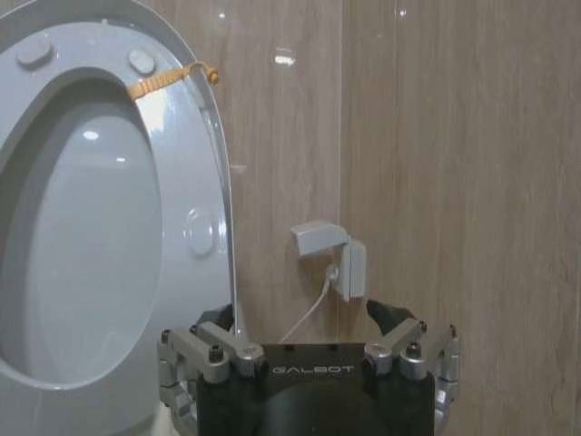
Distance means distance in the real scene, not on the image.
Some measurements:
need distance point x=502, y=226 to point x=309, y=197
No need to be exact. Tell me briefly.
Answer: Just about 18 inches.
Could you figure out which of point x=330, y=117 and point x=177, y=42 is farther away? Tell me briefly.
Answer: Point x=330, y=117, by depth.
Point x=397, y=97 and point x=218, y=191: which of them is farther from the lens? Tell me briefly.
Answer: Point x=397, y=97, by depth.
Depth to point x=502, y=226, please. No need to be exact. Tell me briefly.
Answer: Roughly 13 inches from the viewpoint.
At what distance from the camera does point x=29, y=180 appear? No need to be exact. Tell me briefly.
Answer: Its depth is about 15 inches.
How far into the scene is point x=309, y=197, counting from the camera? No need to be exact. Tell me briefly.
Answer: I'd say 29 inches.
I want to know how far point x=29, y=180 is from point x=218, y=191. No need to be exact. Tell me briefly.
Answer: Somewhere around 10 inches.
